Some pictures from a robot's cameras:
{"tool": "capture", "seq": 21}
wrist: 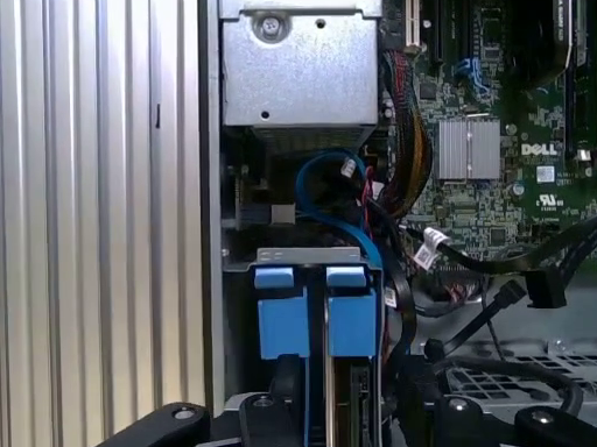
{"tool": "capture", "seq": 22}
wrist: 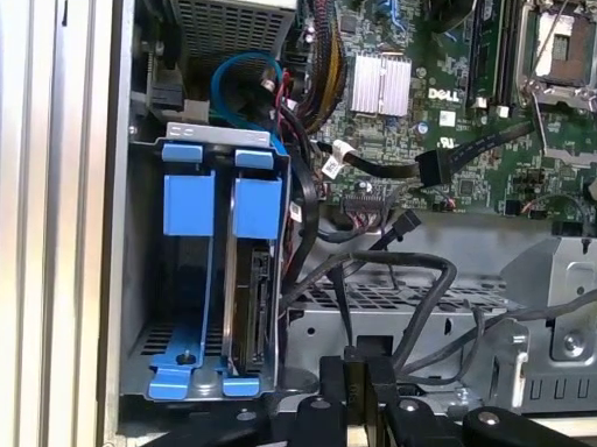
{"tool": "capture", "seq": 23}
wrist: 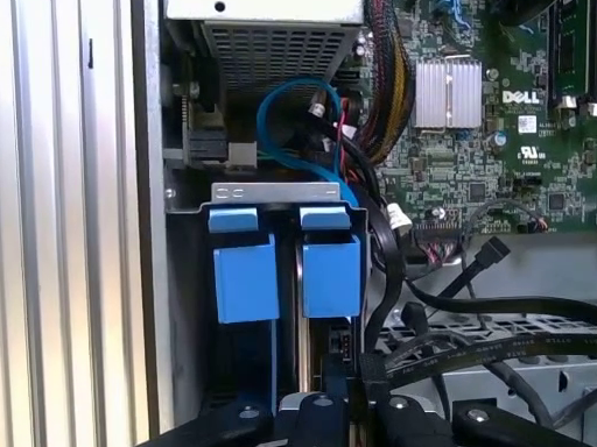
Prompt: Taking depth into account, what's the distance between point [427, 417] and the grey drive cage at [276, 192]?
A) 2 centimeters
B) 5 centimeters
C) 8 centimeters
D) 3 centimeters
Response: C

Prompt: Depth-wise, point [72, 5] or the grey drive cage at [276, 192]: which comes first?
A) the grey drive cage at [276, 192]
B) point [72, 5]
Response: A

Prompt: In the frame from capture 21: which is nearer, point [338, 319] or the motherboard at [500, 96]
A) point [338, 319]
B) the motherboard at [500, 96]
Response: A

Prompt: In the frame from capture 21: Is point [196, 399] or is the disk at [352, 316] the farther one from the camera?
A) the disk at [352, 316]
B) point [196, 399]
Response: B

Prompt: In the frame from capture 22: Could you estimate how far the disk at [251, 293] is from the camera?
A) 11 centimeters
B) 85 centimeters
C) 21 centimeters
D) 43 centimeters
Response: C

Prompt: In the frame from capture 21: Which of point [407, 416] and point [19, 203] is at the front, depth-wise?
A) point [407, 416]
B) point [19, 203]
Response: A

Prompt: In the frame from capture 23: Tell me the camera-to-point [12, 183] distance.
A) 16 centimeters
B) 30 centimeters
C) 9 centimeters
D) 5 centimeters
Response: B

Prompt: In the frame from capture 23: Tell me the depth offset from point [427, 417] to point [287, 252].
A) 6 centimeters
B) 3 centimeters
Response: A

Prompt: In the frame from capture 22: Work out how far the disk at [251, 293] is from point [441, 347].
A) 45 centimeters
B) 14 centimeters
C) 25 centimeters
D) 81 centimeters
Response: B

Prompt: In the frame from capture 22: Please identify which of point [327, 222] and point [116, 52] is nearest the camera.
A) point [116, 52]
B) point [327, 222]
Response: A

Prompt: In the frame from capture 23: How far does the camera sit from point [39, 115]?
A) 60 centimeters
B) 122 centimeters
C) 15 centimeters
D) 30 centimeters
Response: D

